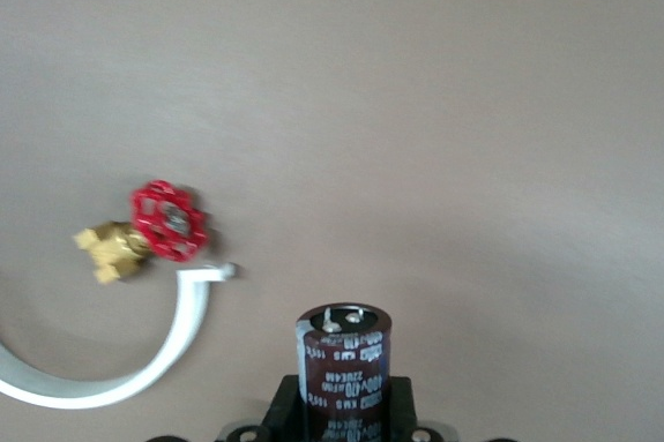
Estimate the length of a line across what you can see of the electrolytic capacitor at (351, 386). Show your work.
Actual size ≈ 2.8 cm
Edges: (300, 386), (388, 386)
Apparent size = 388 - 300 = 88 px
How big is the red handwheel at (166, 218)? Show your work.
Actual size ≈ 4.8 cm
Edges: (143, 187), (194, 254)
Apparent size = √((194 - 143)² + (254 - 187)²) = 84 px
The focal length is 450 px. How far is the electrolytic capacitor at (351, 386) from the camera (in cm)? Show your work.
Distance from the camera = focal length · actual size / apparent size = 450 · 2.8 / 88 = 14.3 cm
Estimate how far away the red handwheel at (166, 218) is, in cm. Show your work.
Distance from the camera = focal length · actual size / apparent size = 450 · 4.8 / 84 = 25.7 cm
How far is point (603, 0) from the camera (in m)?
0.286
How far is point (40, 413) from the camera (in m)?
0.308
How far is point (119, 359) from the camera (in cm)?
30.6
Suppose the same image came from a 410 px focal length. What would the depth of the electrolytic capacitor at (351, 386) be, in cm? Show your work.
Distance from the camera = focal length · actual size / apparent size = 410 · 2.8 / 88 = 13.0 cm
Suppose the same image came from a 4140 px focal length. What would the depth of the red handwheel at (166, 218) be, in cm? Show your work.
Distance from the camera = focal length · actual size / apparent size = 4140 · 4.8 / 84 = 236.6 cm
